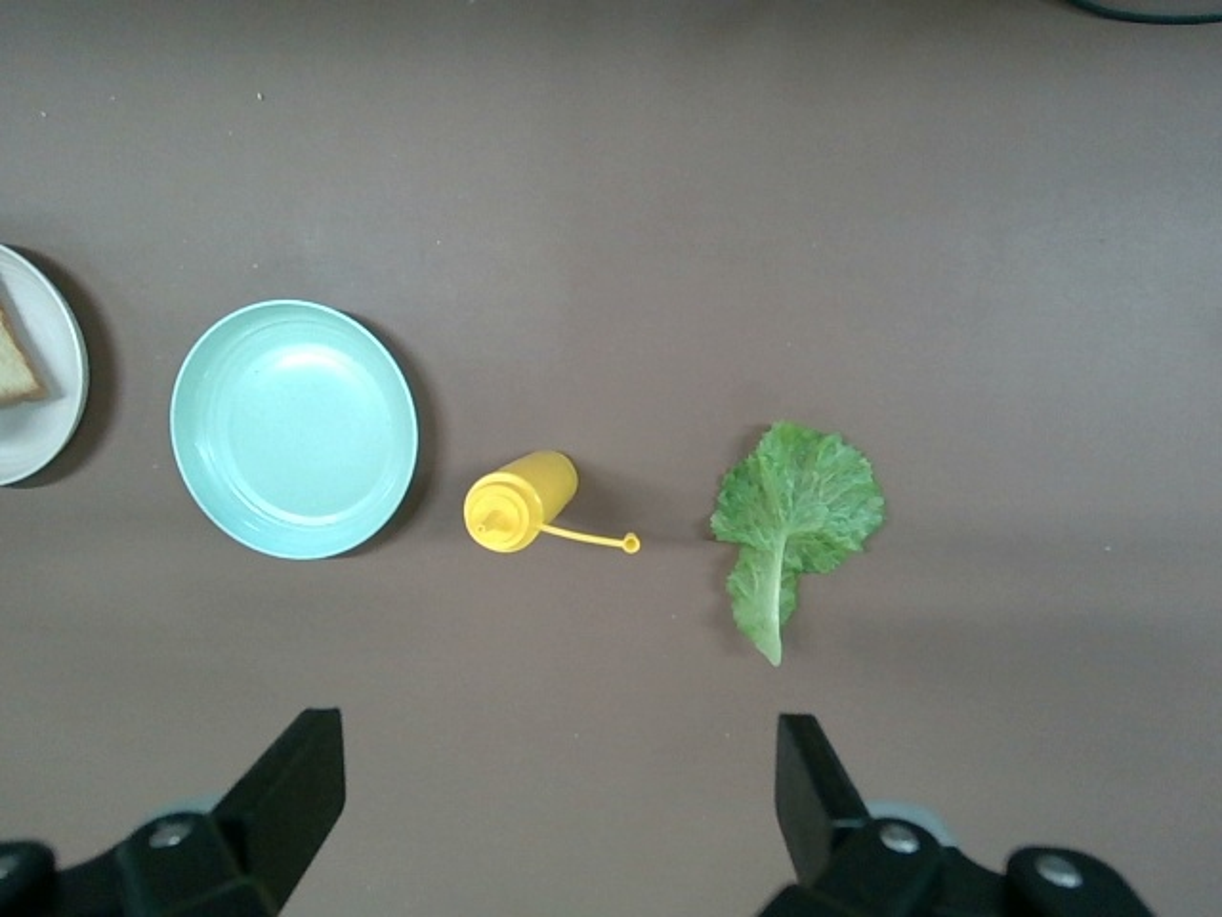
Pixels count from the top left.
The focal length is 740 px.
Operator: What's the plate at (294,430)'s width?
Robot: 0.196 m.
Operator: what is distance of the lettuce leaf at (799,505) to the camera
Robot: 0.537 m.
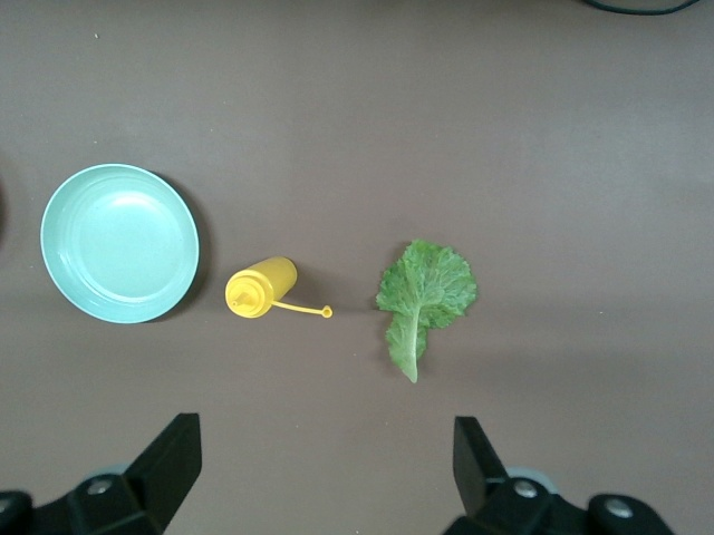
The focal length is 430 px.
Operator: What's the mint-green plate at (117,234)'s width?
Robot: 0.196 m.
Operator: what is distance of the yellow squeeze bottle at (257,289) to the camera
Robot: 0.407 m.
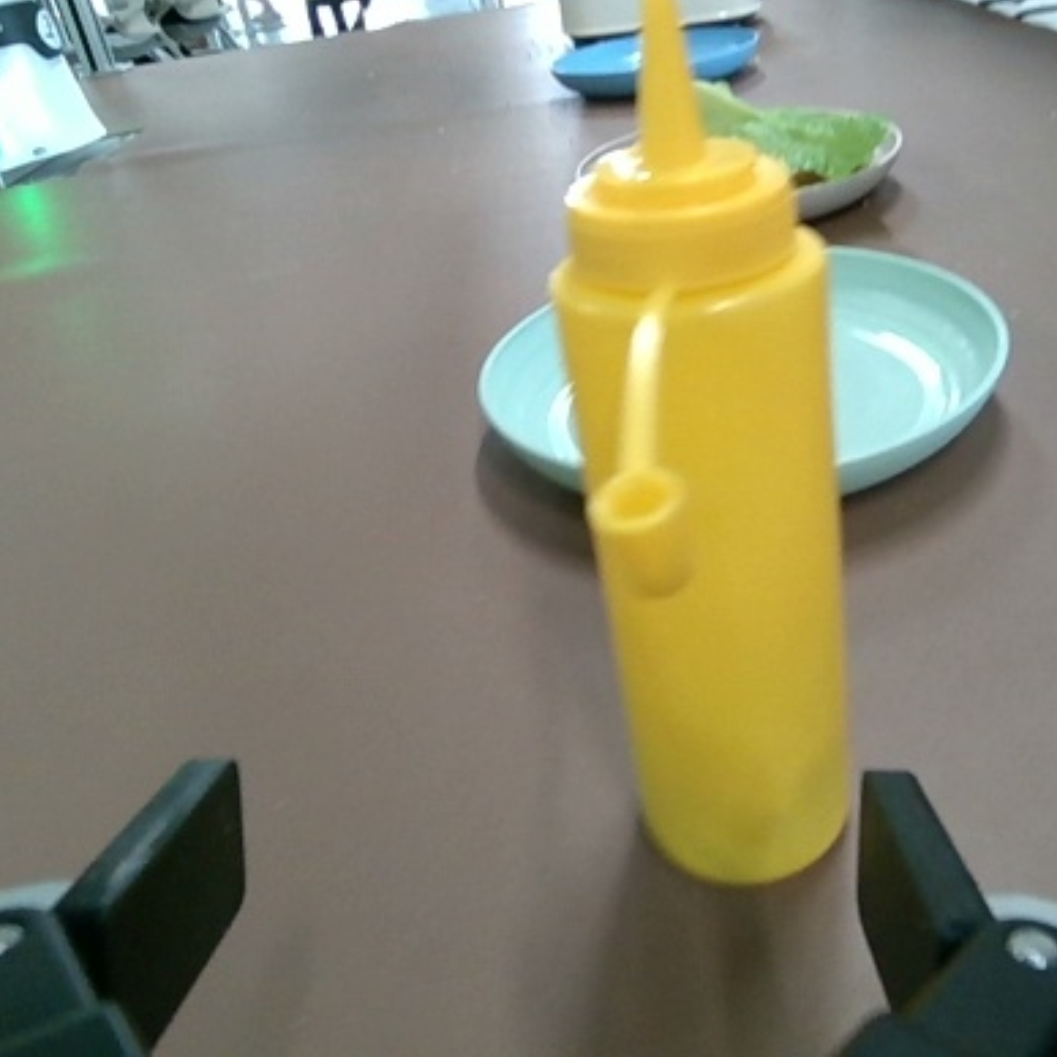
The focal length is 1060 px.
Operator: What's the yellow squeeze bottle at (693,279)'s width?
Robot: 0.044 m.
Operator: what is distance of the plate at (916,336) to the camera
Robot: 0.420 m.
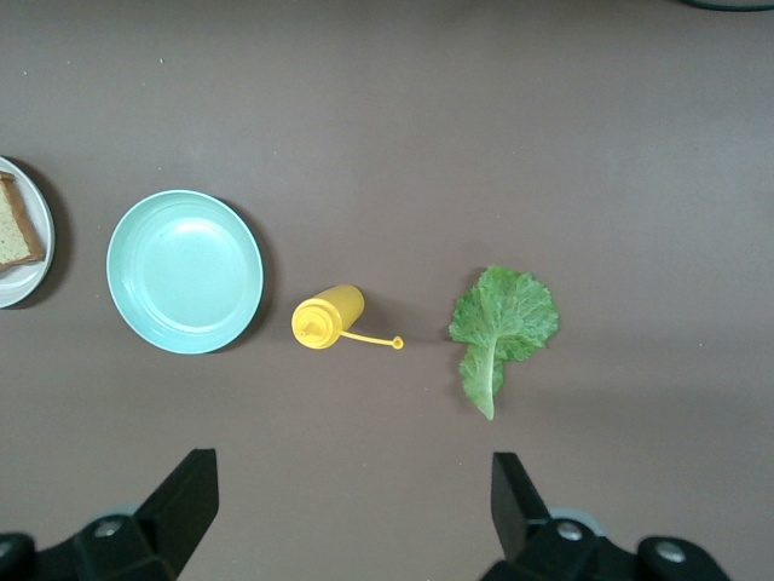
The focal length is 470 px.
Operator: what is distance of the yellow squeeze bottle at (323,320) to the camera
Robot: 0.422 m.
